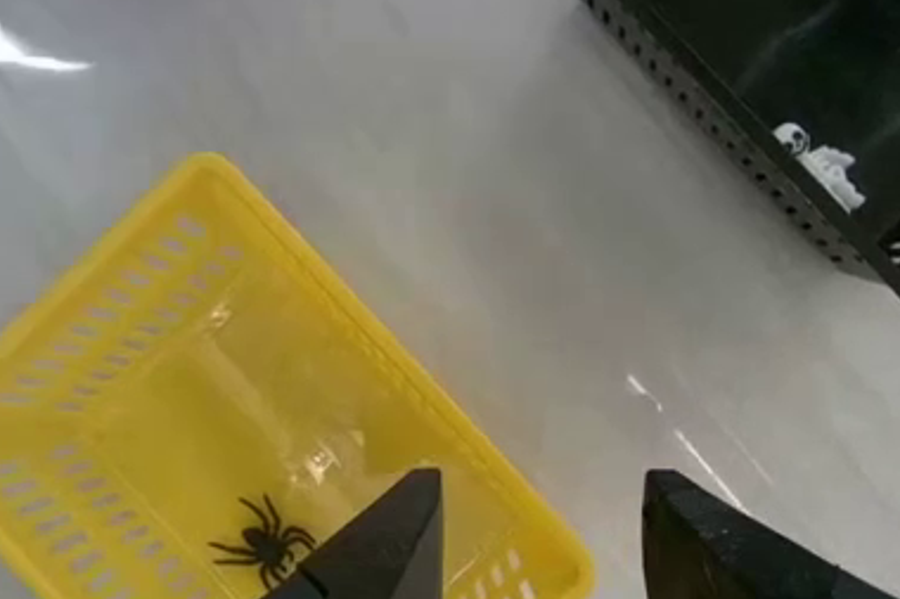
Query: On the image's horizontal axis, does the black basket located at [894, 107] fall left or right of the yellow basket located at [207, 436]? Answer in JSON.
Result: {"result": "right"}
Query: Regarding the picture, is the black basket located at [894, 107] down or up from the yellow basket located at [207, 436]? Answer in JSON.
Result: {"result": "up"}
